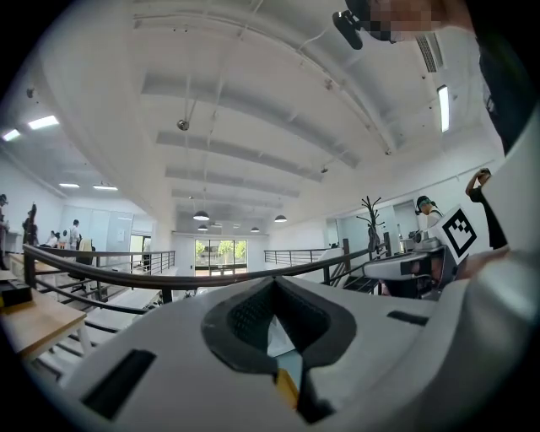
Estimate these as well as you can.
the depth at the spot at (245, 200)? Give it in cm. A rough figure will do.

approximately 566 cm

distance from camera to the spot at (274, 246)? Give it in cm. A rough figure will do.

approximately 591 cm

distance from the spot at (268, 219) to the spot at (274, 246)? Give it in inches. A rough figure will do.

approximately 56 in

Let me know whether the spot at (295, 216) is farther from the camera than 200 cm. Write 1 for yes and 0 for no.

1

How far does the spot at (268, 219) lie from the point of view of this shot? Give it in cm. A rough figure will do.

approximately 647 cm

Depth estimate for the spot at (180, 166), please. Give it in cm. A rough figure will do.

approximately 342 cm

